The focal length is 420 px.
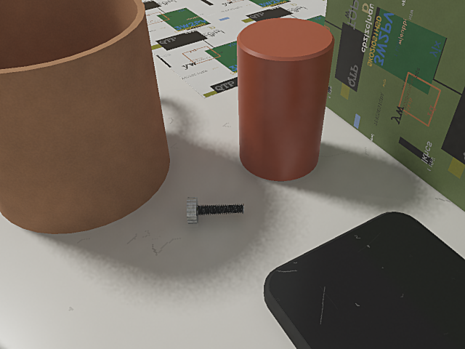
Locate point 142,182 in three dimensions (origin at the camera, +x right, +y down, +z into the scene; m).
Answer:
(-0.041, 0.004, 0.194)

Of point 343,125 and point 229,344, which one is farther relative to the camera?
point 343,125

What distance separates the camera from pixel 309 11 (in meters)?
0.372

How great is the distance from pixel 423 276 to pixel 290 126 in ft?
0.264

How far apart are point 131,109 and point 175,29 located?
204 millimetres

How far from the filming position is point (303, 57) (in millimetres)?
166

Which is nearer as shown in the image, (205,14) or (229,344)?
(229,344)

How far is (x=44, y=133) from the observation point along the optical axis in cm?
15.3

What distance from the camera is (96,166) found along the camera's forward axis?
0.171 meters

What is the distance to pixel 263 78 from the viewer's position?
0.174 meters

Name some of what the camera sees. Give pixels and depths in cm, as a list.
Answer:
- mug (78,113): 15.4 cm

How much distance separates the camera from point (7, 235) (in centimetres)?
18.9

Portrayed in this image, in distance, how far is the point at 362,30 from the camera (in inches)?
8.21

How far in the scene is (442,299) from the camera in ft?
0.491

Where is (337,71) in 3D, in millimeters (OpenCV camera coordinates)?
(59, -58, 237)

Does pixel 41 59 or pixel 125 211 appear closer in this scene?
pixel 125 211

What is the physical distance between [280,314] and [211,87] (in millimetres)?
172

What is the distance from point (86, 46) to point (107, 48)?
0.267ft
